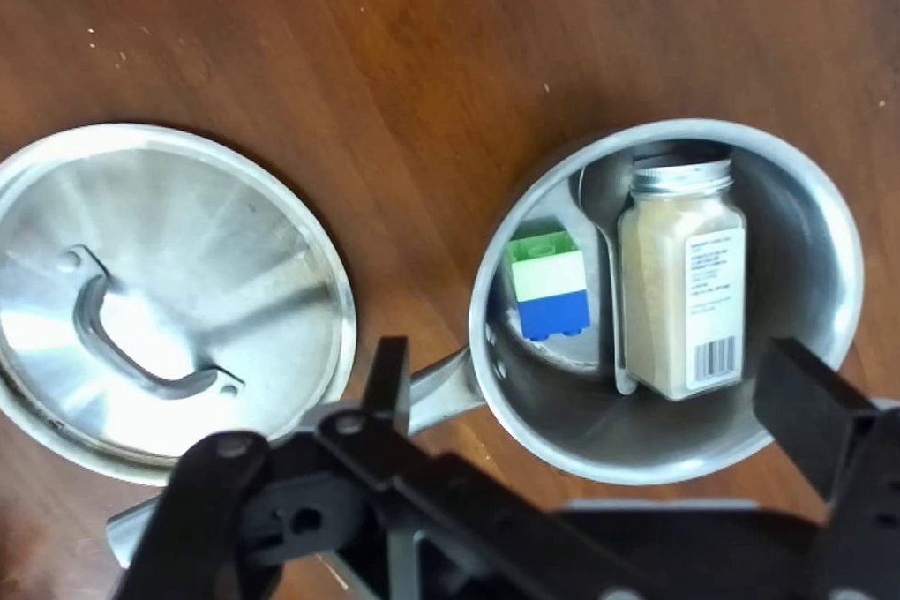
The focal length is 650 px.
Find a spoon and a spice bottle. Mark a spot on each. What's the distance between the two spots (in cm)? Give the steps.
Spoon: pixel (611, 301), depth ≈ 31.1 cm
Spice bottle: pixel (680, 291), depth ≈ 27.4 cm
Offset across the image ≈ 2.2 cm
Depth offset = 31.1 − 27.4 = 3.7 cm
Distance = √(offset across the image² + depth offset²) = √(2.2² + 3.7²) = 4.3 cm
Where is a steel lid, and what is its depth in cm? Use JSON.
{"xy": [47, 336], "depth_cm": 32.8}
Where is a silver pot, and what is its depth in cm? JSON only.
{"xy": [848, 255], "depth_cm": 24.9}
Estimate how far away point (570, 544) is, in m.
0.077
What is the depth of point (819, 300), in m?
0.264
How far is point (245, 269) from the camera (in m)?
0.316
